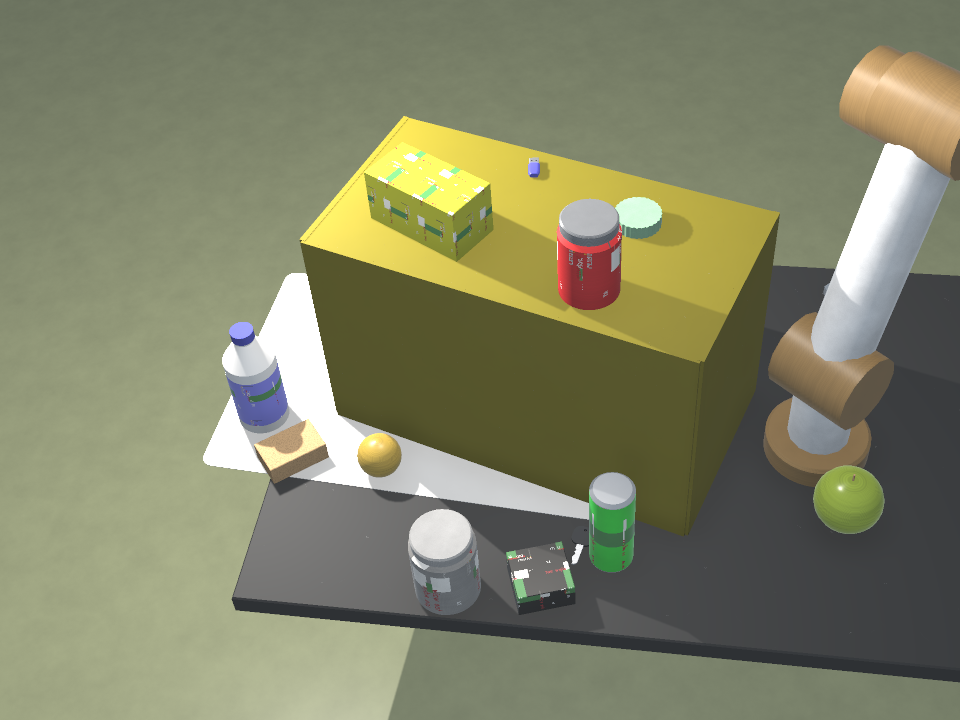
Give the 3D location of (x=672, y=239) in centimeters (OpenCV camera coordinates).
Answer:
(22.1, -13.8, 150.7)

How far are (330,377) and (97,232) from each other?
5.260 ft

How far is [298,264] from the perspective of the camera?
2.99 m

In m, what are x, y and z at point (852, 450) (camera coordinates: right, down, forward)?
(0.462, 0.112, 1.632)

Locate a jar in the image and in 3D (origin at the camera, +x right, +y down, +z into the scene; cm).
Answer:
[589, 254], at (11.4, -11.0, 136.9)

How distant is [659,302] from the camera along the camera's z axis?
4.720 ft

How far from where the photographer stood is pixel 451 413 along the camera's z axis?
1645 millimetres

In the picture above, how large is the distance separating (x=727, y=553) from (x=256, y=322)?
60.83 inches

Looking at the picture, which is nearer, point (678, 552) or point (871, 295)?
point (871, 295)

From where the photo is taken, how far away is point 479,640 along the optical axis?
7.544 feet

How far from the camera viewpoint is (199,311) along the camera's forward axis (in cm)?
290.8

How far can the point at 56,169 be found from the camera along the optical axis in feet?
10.79

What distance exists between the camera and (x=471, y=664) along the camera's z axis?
89.30 inches

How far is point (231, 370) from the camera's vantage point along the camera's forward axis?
65.99 inches

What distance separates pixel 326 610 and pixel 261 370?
0.32 metres

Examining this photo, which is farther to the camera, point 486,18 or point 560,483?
point 486,18

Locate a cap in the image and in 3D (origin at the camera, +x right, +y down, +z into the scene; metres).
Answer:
(639, 217), at (0.183, -0.164, 1.511)

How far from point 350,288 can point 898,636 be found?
74.7 centimetres

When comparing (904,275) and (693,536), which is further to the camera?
(693,536)
